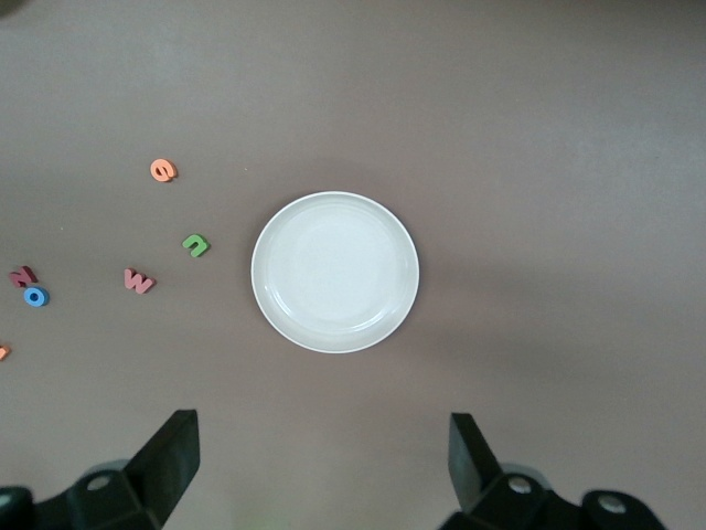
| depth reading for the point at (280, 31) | 462 mm |
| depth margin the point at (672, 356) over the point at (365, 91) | 77 mm |
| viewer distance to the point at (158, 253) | 525 mm |
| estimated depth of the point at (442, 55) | 467 mm |
